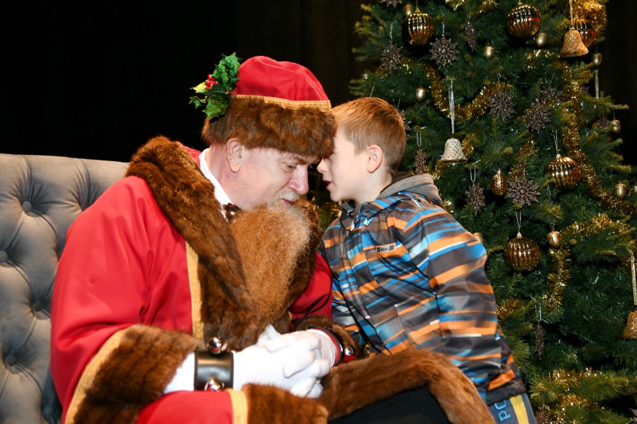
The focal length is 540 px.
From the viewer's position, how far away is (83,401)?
128 cm

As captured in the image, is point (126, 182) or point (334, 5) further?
point (334, 5)

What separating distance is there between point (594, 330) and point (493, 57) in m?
1.55

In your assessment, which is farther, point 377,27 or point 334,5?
point 334,5

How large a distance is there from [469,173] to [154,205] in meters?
1.83

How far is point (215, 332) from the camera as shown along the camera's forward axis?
1.46 metres

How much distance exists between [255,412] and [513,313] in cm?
179

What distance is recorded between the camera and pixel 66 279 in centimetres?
139

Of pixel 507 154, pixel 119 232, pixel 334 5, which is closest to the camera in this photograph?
pixel 119 232

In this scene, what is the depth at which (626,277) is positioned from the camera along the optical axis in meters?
3.03

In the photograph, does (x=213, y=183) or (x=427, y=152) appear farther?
(x=427, y=152)

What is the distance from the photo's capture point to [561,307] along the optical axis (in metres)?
2.86

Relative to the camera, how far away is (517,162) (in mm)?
2771

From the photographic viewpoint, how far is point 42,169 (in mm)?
1896

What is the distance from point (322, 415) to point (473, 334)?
2.20ft

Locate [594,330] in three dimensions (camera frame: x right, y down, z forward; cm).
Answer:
(148, 64, 292)

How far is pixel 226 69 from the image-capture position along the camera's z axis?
1780 millimetres

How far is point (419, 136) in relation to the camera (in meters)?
2.91

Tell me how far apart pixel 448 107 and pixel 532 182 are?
1.87 feet

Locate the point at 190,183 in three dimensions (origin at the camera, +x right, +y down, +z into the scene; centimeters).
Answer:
(-38, -8, 160)

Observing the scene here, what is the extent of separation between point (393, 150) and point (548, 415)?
5.08ft

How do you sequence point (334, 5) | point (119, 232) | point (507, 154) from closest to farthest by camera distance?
1. point (119, 232)
2. point (507, 154)
3. point (334, 5)

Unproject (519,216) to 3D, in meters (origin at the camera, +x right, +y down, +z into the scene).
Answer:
(1.05, 0.02, 2.85)
